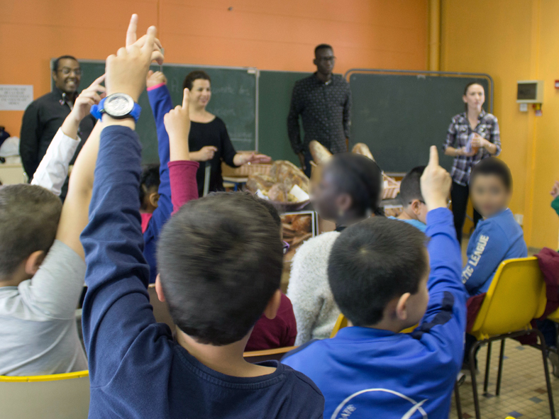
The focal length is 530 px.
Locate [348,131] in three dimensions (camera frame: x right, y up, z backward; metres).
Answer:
(0.67, 0.76, -5.10)

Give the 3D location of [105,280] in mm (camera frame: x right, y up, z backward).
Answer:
(-218, -89, -670)

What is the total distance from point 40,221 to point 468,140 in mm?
4147

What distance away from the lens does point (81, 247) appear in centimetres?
113

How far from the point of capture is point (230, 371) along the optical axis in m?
0.63

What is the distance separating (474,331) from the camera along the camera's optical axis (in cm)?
215

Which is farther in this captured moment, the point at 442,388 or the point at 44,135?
the point at 44,135

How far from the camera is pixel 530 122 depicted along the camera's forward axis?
571cm

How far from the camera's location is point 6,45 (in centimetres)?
473

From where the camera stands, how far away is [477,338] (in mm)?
2177

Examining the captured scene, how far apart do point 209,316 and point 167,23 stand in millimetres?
5209

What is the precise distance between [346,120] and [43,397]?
167 inches

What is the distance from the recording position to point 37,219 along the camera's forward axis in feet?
3.76

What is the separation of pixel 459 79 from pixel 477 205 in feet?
15.5

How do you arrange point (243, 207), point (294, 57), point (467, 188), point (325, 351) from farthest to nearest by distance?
point (294, 57) > point (467, 188) > point (325, 351) > point (243, 207)

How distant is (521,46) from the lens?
571 centimetres

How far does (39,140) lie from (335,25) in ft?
12.7

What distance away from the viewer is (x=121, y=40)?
17.0ft

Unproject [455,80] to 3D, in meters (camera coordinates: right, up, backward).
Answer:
(2.03, 1.49, -6.04)

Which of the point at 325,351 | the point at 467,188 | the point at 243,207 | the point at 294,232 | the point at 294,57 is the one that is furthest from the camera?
the point at 294,57

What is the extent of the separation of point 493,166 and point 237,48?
14.7 feet

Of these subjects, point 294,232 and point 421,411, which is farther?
point 294,232
